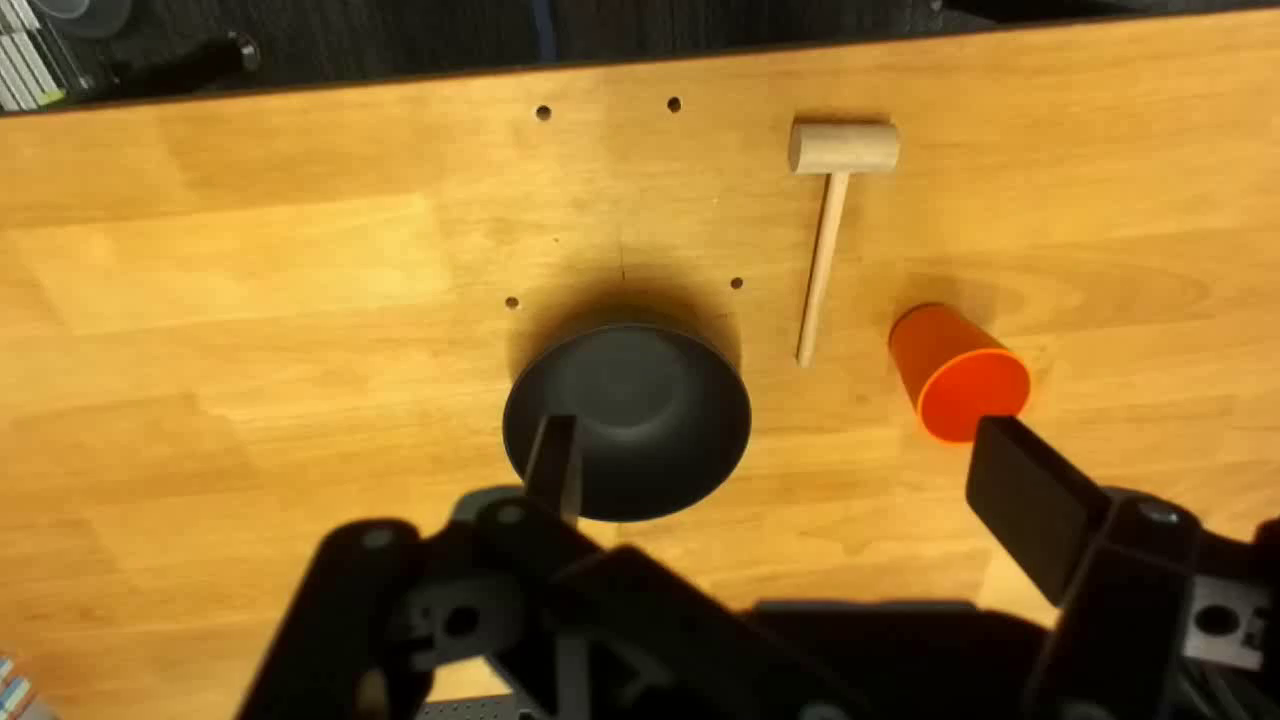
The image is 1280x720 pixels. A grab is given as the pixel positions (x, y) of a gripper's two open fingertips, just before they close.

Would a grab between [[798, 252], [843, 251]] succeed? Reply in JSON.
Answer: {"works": true}

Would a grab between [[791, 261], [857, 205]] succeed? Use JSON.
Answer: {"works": true}

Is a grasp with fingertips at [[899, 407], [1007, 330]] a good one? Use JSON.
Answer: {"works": true}

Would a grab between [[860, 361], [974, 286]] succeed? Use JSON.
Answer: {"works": false, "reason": "slips"}

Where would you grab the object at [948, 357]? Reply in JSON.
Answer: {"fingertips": [[899, 410], [1016, 338]]}

